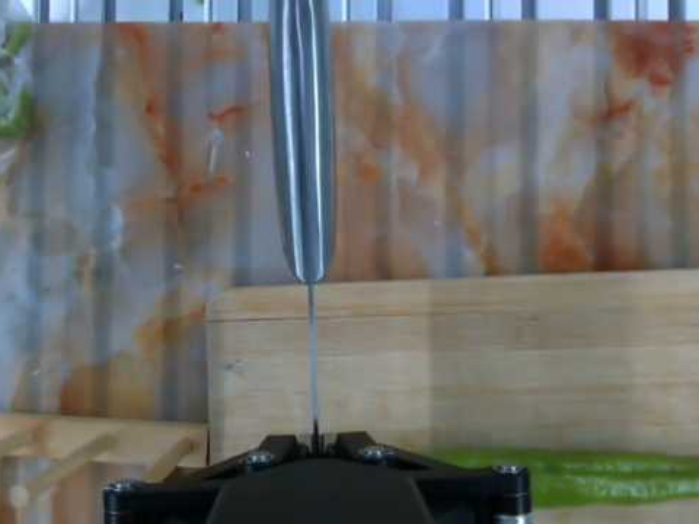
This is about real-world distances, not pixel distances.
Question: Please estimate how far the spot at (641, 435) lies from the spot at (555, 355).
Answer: Around 0.059 meters

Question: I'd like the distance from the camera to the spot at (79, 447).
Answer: Around 0.357 meters

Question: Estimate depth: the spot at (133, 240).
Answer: Around 0.376 meters

